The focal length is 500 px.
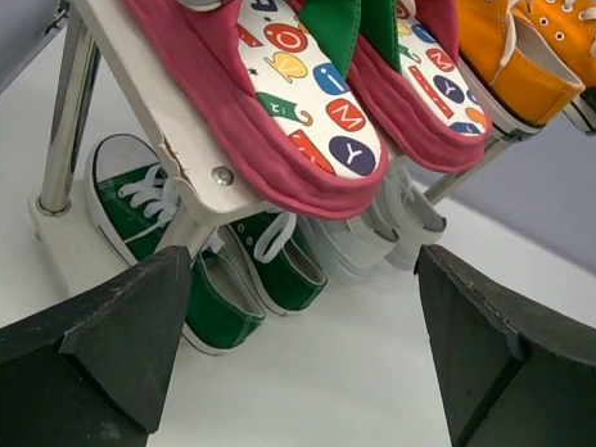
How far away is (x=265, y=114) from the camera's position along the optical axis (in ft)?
0.775

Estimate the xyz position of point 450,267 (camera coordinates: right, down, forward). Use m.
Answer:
(0.037, 0.011, 0.119)

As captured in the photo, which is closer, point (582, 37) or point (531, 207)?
point (582, 37)

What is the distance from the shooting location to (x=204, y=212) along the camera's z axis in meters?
0.243

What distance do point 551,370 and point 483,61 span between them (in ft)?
1.185

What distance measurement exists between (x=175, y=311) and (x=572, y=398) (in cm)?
10.2

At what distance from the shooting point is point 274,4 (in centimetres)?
29.2

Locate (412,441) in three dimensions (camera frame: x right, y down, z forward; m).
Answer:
(0.142, 0.267, 0.621)

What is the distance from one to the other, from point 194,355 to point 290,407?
4.87 inches

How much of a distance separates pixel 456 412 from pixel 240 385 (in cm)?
47.7

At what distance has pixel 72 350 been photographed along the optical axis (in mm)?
82

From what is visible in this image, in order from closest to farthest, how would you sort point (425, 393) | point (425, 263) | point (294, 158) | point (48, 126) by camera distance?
point (425, 263) → point (294, 158) → point (48, 126) → point (425, 393)

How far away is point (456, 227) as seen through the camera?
0.867 metres

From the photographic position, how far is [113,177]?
498 mm

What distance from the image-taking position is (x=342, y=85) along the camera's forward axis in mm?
271

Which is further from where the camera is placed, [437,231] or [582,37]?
[437,231]

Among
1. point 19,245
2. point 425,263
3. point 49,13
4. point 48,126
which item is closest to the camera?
point 425,263

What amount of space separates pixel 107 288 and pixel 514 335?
0.081 m

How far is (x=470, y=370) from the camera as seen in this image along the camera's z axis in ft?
0.333

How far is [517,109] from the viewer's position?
1.220 feet

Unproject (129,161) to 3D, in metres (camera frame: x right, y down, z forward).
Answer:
(-0.169, -0.063, 0.511)

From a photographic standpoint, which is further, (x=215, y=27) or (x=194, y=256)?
(x=194, y=256)

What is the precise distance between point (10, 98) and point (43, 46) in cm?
11.1
